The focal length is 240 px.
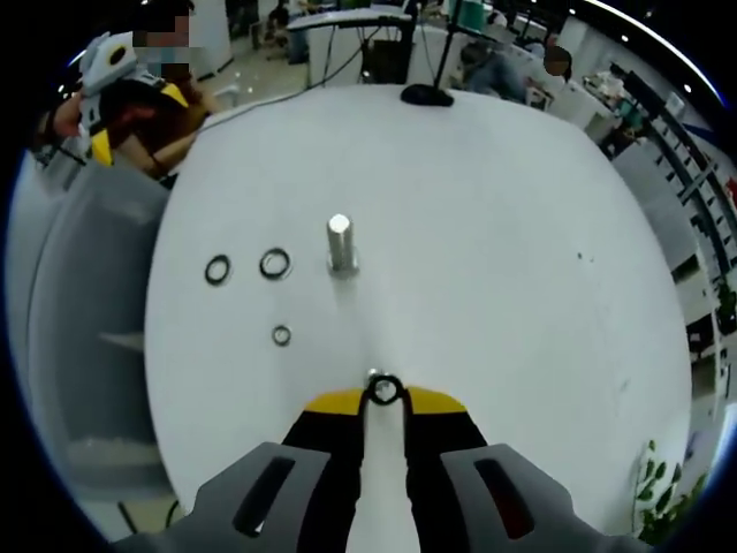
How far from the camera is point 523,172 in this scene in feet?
1.066

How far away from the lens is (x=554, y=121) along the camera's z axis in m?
0.486

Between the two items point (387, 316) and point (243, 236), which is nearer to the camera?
point (387, 316)

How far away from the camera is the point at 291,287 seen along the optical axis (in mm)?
219

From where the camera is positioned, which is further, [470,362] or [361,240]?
[361,240]

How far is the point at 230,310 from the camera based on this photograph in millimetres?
205

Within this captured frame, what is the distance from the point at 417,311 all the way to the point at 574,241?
0.283m

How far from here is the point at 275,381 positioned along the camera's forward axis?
0.605 ft

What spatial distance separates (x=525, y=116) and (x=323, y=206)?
1.973 ft

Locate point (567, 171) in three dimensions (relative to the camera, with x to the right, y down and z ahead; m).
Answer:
(0.404, -0.234, 0.360)

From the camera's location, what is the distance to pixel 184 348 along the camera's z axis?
0.184 metres

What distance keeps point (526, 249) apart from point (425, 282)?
0.147 metres

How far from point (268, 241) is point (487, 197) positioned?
0.897ft

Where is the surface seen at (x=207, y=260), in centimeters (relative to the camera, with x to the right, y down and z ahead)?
(-18.5, -2.3, 22.2)

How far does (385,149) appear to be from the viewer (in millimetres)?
307

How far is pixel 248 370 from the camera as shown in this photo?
0.185m

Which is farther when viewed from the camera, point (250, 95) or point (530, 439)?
point (250, 95)

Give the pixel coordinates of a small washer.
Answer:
(395,389)
